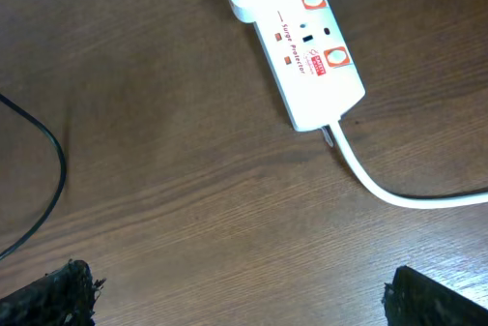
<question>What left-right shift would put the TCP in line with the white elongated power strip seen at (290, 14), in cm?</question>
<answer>3.8 centimetres right, more or less.</answer>
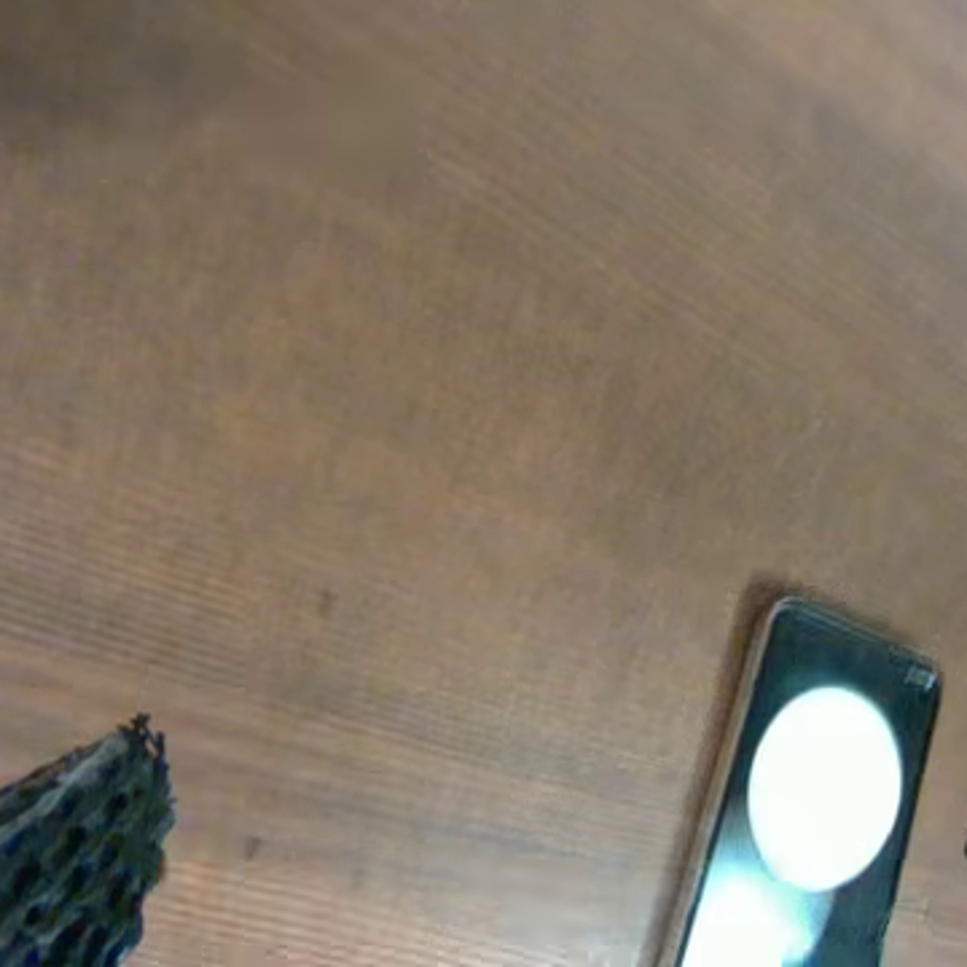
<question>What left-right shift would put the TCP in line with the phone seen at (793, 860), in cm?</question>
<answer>6.0 centimetres right, more or less.</answer>
